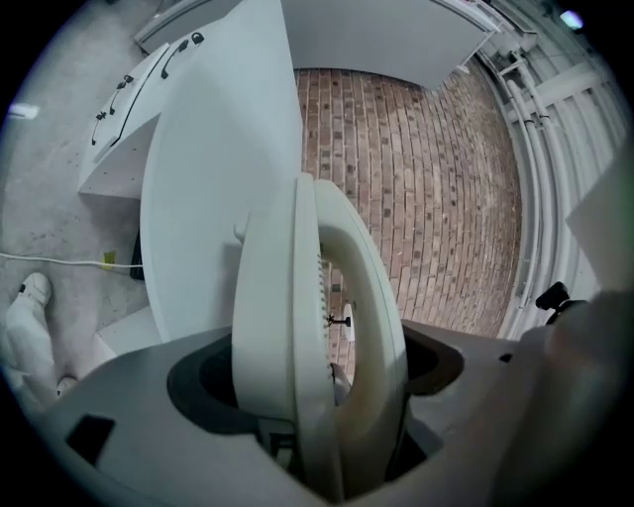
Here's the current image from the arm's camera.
Estimate the real-world distance between the surface at <336, 182> and the table located at <219, 189>. Reply in plain English.
Answer:
My estimate is 58.6 cm.
Depth comparison between the table located at <219, 189> and the surface at <185, 263>: which is farther? Reply in plain English.
Answer:
The table located at <219, 189>, by depth.
What's the depth to the surface at <222, 285>? Reply in plain English.
Answer:
The surface at <222, 285> sits about 12.4 cm away.
How far away from the viewer does the surface at <387, 328> sit? Reply in plain English.
Answer:
The depth is 7.0 cm.
